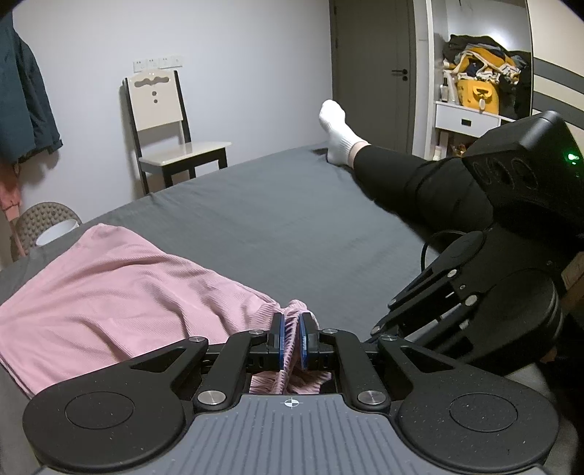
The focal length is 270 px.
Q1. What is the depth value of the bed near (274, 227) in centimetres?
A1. ~43.1 cm

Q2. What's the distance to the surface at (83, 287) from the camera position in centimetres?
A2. ~28.3 cm

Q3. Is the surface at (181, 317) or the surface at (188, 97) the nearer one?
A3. the surface at (181, 317)

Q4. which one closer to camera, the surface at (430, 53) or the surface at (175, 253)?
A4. the surface at (175, 253)

